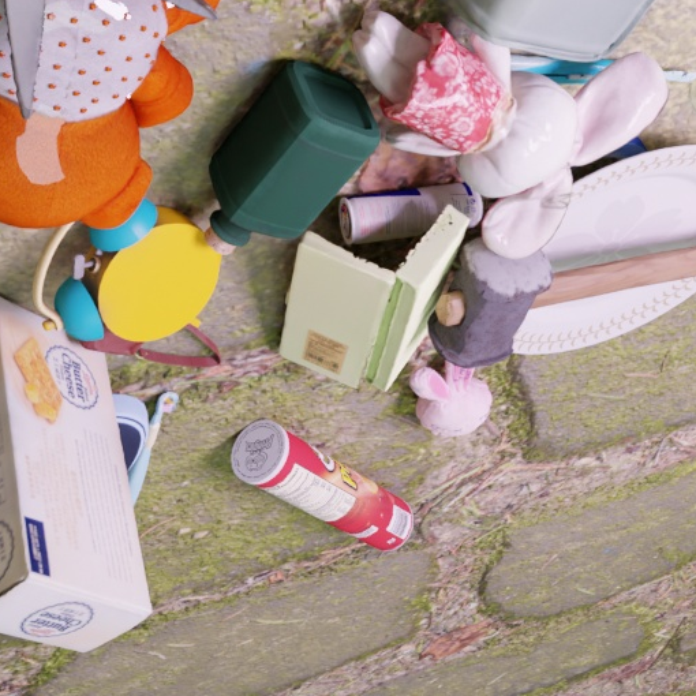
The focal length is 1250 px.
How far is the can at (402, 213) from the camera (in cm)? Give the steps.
Opposite edges: (339, 222), (483, 204)
Real size parallel to the image plane ≈ 9.9 cm
Size in the image = √((483 − 339)² + (222 − 204)²) = 145 px
Distance from the camera = focal length × real size ÷ size in the image = 1250 × 9.9 ÷ 145 = 85.3 cm
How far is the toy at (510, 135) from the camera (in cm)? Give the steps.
Opposite edges: (364, 71), (664, 71)
Real size parallel to the image plane ≈ 18.1 cm
Size in the image = 664 − 364 = 300 px
Distance from the camera = focal length × real size ÷ size in the image = 1250 × 18.1 ÷ 300 = 75.4 cm
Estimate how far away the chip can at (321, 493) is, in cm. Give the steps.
Opposite edges: (235, 439), (412, 529)
Real size parallel to the image plane ≈ 17.0 cm
Size in the image = √((412 − 235)² + (529 − 439)²) = 199 px
Distance from the camera = focal length × real size ÷ size in the image = 1250 × 17.0 ÷ 199 = 106.8 cm
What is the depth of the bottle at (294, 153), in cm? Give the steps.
Opposite edges: (349, 79), (225, 242)
Real size parallel to the image plane ≈ 12.5 cm
Size in the image = √((349 − 225)² + (242 − 79)²) = 205 px
Distance from the camera = focal length × real size ÷ size in the image = 1250 × 12.5 ÷ 205 = 76.2 cm
